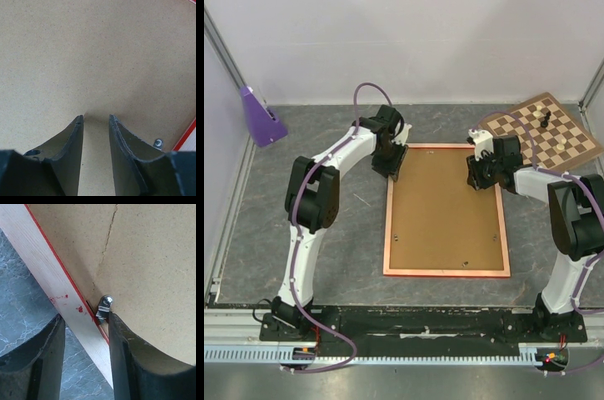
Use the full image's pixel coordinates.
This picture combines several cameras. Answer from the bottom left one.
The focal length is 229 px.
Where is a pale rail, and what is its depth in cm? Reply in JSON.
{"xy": [21, 232], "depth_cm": 10.7}
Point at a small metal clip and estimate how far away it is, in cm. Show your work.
Pixel: (104, 306)
Edges: (100, 323), (107, 295)
Apparent span = √((107 - 100)² + (323 - 295)²) = 29 px
Physical span ≈ 1.9 cm
Distance = focal length × physical span / apparent span = 229 × 1.9 / 29 = 15.0 cm
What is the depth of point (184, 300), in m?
0.15
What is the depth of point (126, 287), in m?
0.14
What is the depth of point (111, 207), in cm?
11.6
